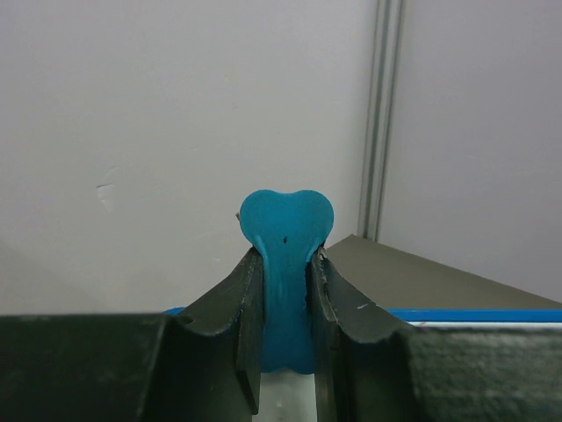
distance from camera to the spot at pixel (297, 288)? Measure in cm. 12.2 cm
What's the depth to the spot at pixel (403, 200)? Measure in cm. 57.0 cm
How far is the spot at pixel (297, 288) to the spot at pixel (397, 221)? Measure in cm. 50.3 cm
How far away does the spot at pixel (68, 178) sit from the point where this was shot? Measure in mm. 253 mm
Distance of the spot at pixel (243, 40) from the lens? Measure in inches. 13.3 in
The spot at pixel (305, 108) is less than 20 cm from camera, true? Nope
